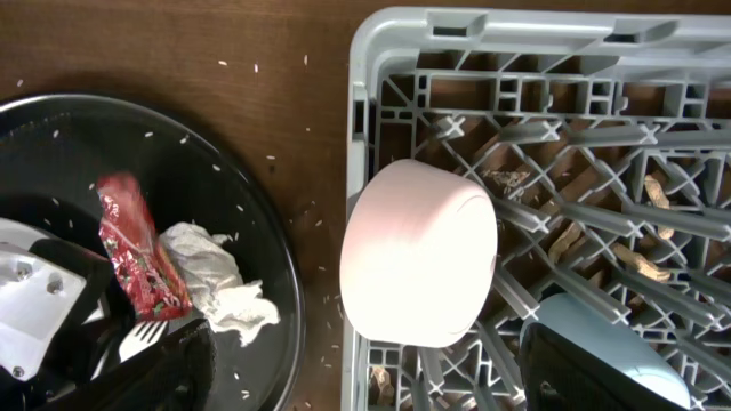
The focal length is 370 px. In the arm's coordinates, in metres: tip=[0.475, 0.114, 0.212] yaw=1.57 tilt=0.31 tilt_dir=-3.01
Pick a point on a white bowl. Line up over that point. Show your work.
White bowl: at (419, 243)
Spot straight below the gripper: (371, 250)
Offset right in the image ≈ 0.025 m
Offset up in the image ≈ 0.005 m
Image right, in the arm's axes = (cos(yaw), sin(yaw)) = (cos(1.57), sin(1.57)) = (0.001, 1.000)
Image up, in the arm's axes = (-sin(yaw), cos(yaw)) = (-1.000, 0.001)
Move = offset right × image right + offset up × image up = 0.025 × (0.001, 1.000) + 0.005 × (-1.000, 0.001) = (-0.005, 0.025) m
Target = tip + move = (0.475, 0.114) + (-0.005, 0.025) = (0.470, 0.139) m
Length of the move = √((-0.005)² + 0.025²) = 0.025 m
Lined up before the move (within 0.02 m)? 0.025 ≥ 0.02, so no
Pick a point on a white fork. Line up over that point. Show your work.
White fork: at (149, 330)
Spot straight below the gripper: (371, 250)
Offset right in the image ≈ -0.199 m
Offset up in the image ≈ -0.103 m
Image right, in the arm's axes = (cos(yaw), sin(yaw)) = (cos(1.57), sin(1.57)) = (0.001, 1.000)
Image up, in the arm's axes = (-sin(yaw), cos(yaw)) = (-1.000, 0.001)
Move = offset right × image right + offset up × image up = -0.199 × (0.001, 1.000) + (-0.103) × (-1.000, 0.001) = (0.103, -0.199) m
Target = tip + move = (0.475, 0.114) + (0.103, -0.199) = (0.578, -0.085) m
Length of the move = √(0.103² + (-0.199)²) = 0.224 m
Lined up before the move (within 0.02 m)? 0.224 ≥ 0.02, so no
